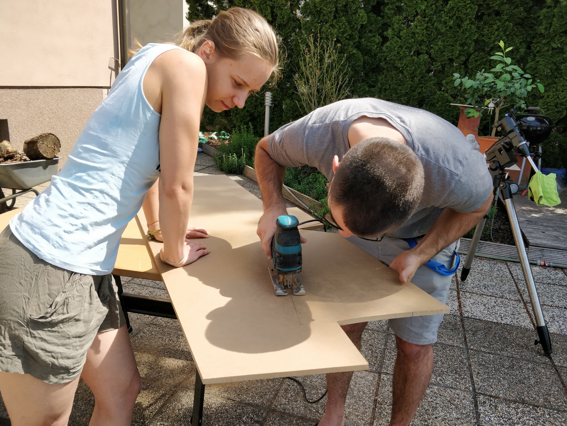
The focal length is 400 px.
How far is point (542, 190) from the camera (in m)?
2.568
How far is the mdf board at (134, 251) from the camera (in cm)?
171.7
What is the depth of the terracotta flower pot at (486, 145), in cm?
496.9
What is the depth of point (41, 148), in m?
3.555
